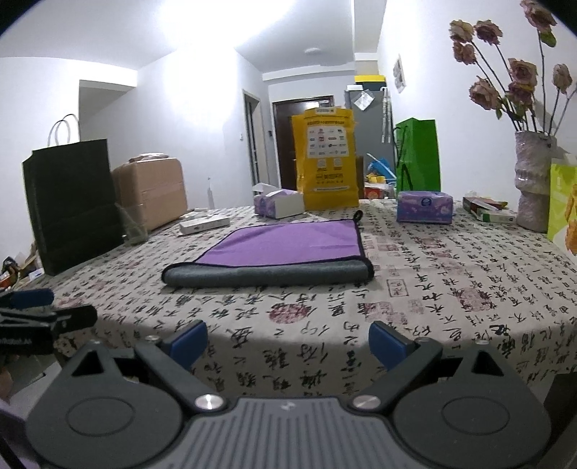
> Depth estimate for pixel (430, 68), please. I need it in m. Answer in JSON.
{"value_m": 1.20}
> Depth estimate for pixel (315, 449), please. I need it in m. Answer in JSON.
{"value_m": 0.04}
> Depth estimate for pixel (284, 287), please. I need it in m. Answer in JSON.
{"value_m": 0.34}
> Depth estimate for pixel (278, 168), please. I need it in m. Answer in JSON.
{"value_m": 4.92}
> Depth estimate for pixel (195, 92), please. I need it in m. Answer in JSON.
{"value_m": 2.70}
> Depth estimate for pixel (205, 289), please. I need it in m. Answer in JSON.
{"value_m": 0.35}
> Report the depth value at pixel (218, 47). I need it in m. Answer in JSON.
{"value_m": 2.48}
